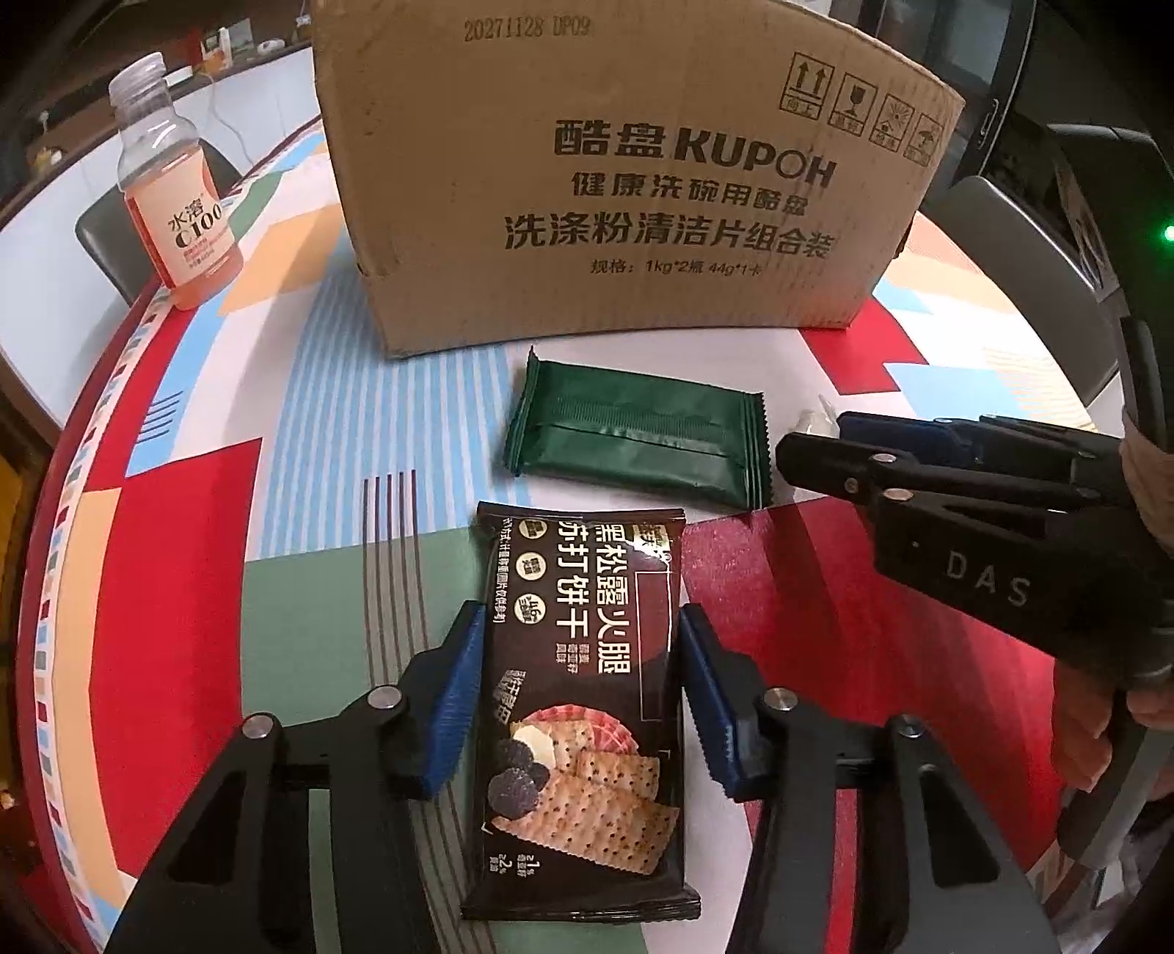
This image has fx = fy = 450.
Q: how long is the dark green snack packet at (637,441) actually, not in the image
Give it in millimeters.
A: Looks like 92 millimeters.
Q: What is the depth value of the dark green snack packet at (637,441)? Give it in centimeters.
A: Close to 15.0 centimeters.
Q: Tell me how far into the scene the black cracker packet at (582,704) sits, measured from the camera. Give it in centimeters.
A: It's 10.1 centimeters away.
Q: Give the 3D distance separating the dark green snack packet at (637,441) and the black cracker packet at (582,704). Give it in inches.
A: Around 3.4 inches, point to point.
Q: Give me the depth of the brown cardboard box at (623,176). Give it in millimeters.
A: It's roughly 118 millimeters from the lens.
